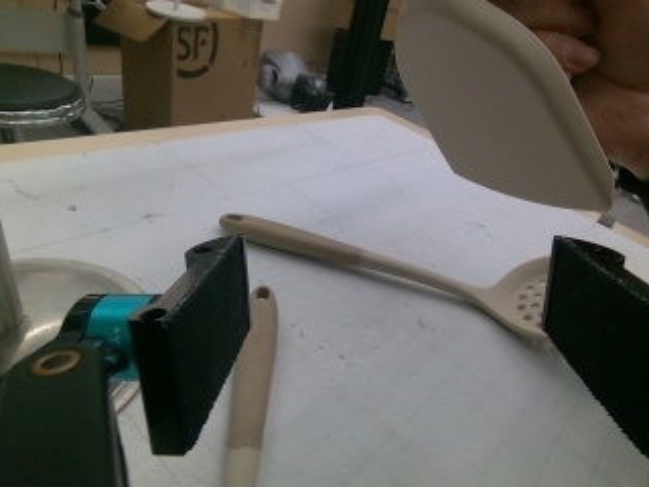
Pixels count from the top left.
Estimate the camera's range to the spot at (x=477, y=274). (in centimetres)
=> 39.7cm.
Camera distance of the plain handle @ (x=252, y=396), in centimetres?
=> 23.2cm.
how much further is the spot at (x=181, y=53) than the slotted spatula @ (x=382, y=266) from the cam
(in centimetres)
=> 133.7cm.
